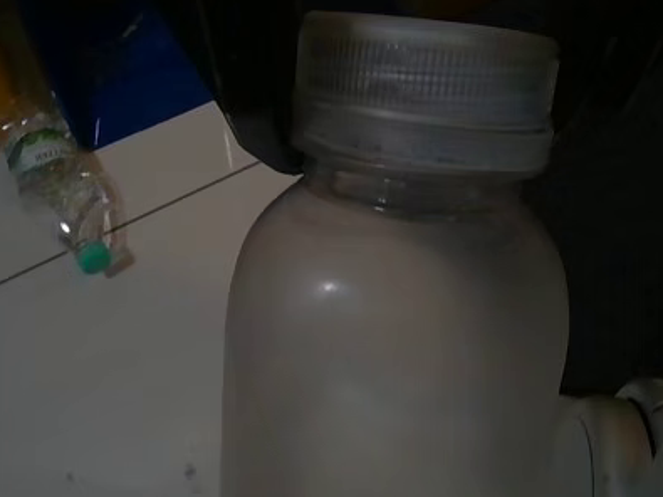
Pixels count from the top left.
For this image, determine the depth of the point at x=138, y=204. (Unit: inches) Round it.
24 inches
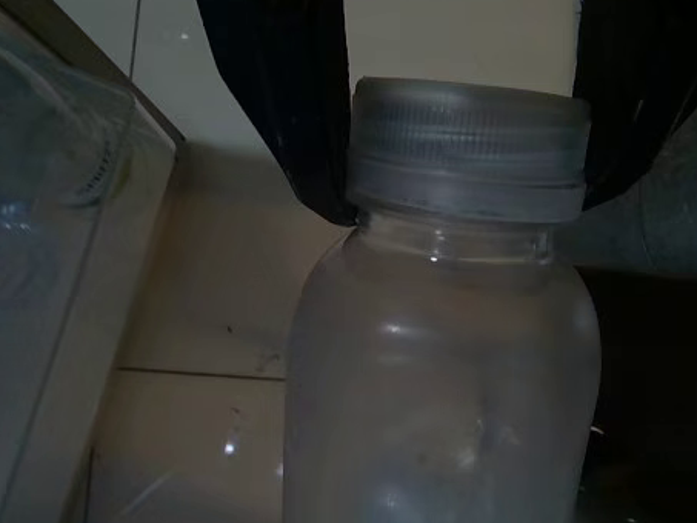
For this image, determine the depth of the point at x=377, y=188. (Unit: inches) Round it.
3 inches
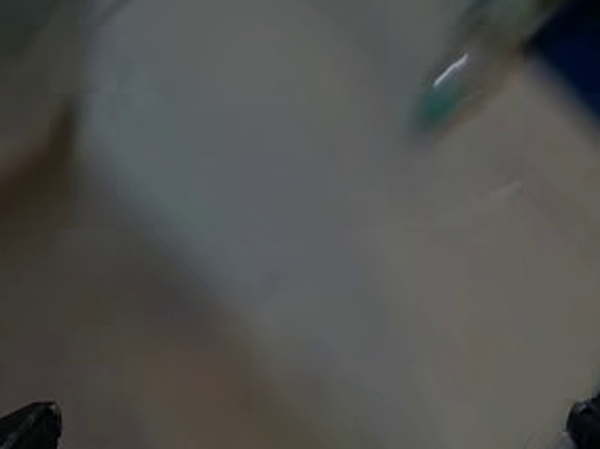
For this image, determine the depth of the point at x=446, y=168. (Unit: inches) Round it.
30 inches
